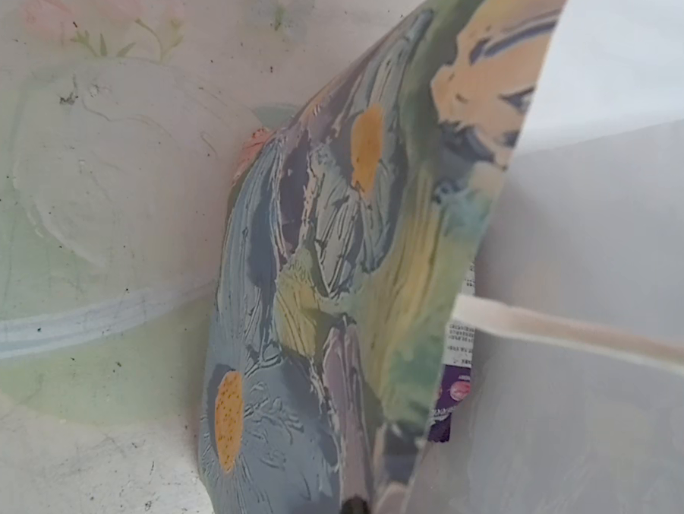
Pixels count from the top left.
the spot at pixel (277, 21) distance from lens (centimetres) = 31.7
the spot at pixel (139, 21) depth (centimetres) = 29.3
3D dist the spot at pixel (403, 499) to the spot at pixel (430, 260) (centimetres) = 3.4
camera range to the spot at pixel (162, 266) (centimetres) = 30.3
